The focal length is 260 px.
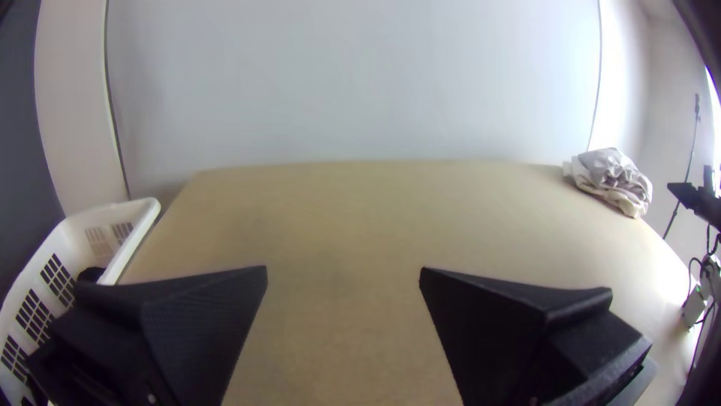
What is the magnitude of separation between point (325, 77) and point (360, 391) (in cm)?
62.1

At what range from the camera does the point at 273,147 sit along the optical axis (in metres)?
0.65

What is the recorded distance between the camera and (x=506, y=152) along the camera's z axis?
2.414 ft

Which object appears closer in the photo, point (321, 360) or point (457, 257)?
point (321, 360)

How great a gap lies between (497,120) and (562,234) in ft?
1.57

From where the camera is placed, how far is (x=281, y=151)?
656 mm

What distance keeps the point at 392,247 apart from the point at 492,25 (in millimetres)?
722

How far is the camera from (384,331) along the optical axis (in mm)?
219

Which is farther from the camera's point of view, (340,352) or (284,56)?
(284,56)

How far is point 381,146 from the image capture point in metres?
0.68

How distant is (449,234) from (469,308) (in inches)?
11.75

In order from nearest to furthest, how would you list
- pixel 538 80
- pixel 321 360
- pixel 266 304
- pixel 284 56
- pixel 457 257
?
pixel 321 360 → pixel 266 304 → pixel 457 257 → pixel 284 56 → pixel 538 80

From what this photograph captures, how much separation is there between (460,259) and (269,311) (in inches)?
9.21

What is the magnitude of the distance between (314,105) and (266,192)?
28.3 centimetres

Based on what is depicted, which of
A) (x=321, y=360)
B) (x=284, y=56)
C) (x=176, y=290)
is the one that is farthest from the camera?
(x=284, y=56)

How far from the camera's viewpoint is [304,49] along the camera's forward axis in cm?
53.4

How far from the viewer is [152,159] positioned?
2.008 feet

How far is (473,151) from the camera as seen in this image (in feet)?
2.37

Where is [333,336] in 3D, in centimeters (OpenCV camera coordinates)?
(-0.8, 11.6, 21.5)

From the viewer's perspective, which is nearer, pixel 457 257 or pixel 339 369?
pixel 339 369

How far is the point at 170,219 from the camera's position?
37.1 cm

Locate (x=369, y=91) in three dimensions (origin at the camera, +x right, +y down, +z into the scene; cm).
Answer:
(6.9, -29.4, 60.5)

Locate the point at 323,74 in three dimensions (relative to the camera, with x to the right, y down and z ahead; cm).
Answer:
(-4.7, -32.4, 57.2)
